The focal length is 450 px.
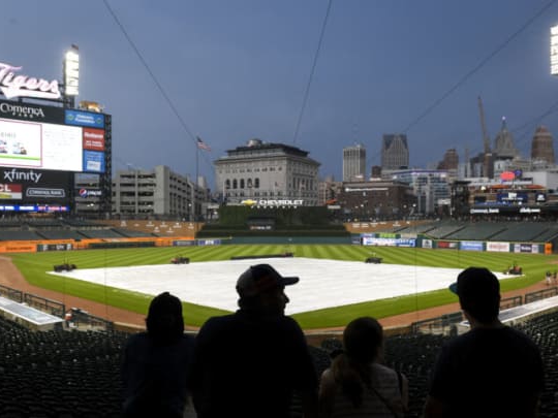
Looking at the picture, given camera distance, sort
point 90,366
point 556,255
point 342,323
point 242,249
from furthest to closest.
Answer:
point 242,249 > point 556,255 > point 342,323 > point 90,366

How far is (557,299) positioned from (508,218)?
61.9 metres

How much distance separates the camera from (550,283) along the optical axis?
31123mm

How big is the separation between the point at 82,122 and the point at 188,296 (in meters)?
50.9

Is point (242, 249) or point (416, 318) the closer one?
point (416, 318)

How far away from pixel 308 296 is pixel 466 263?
2598 cm

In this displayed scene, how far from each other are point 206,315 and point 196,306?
2.45 m

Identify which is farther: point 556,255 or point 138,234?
point 138,234

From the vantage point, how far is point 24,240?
59940 mm

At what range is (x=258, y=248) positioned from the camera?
6932 cm

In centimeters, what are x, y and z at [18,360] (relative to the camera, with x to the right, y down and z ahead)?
(-594, 346, 1014)

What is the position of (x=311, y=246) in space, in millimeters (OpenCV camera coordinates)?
(5163, 5929, 72014)

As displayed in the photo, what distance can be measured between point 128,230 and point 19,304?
192ft

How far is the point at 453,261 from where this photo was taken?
4977cm

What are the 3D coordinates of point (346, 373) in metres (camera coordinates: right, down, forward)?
(0.42, 1.01, 2.80)

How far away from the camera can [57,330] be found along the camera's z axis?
17.4 meters

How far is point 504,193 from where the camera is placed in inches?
3028

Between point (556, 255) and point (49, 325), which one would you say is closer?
point (49, 325)

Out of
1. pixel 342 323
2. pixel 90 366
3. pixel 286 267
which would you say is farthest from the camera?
pixel 286 267

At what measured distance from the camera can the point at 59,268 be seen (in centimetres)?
3959

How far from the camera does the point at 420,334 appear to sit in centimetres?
1829

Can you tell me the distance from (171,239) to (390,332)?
55.9m

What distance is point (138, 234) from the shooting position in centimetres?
7622
